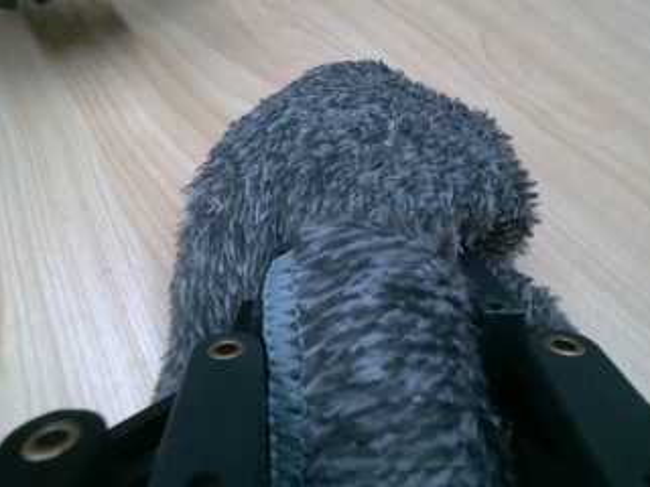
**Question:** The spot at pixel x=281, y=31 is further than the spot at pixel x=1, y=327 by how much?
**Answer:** ~0.077 m

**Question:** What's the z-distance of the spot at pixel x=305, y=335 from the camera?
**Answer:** ~0.069 m

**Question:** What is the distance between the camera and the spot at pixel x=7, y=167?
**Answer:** ~0.174 m

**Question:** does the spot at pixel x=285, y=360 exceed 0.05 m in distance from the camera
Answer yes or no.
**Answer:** Yes

